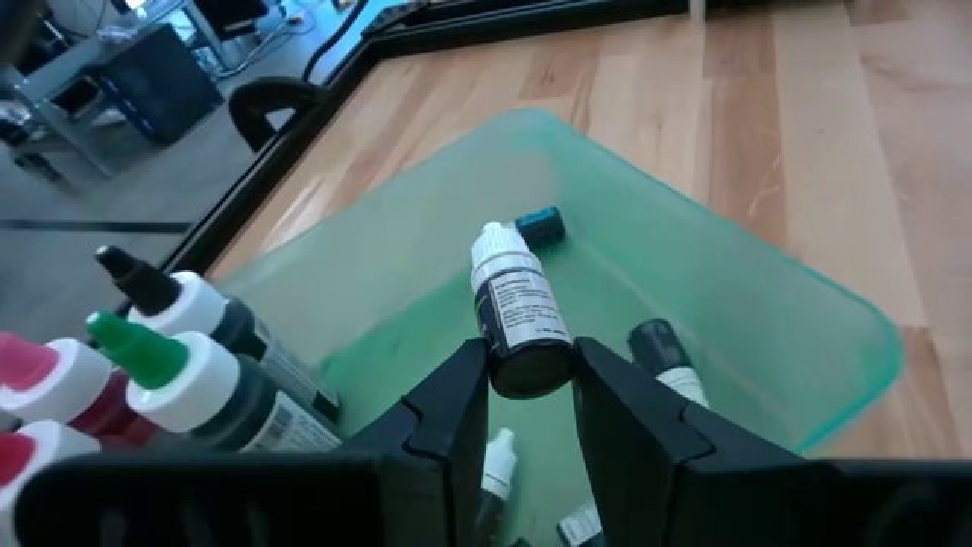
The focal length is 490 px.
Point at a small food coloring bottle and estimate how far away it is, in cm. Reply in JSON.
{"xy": [515, 310], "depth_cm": 10.2}
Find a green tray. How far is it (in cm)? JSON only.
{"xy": [760, 289], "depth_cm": 15.6}
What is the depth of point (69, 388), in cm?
15.6
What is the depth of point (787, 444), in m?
0.171
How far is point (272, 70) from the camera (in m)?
3.074
